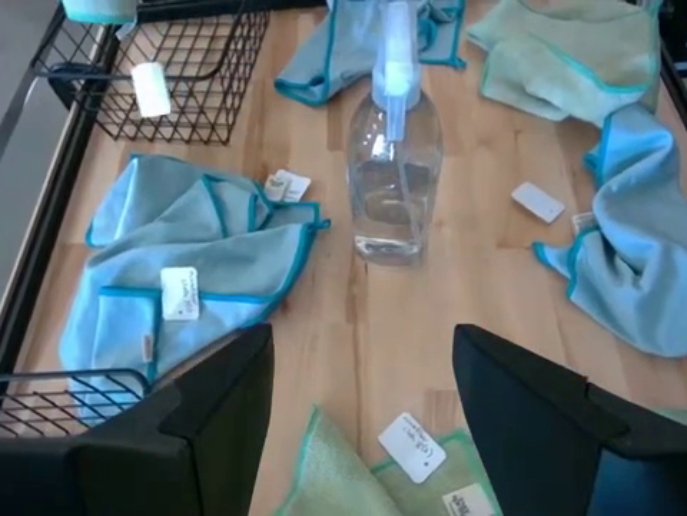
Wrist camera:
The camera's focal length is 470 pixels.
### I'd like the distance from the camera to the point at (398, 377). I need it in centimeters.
I'd estimate 42.5 centimeters.

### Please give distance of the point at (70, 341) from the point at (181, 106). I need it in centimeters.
That's roughly 33.2 centimeters.

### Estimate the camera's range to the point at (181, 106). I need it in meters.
Roughly 0.605 meters.

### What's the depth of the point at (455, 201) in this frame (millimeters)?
I'd say 512 millimeters.

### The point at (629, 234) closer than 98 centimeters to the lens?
Yep.

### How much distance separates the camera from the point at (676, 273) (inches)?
Around 15.7 inches.

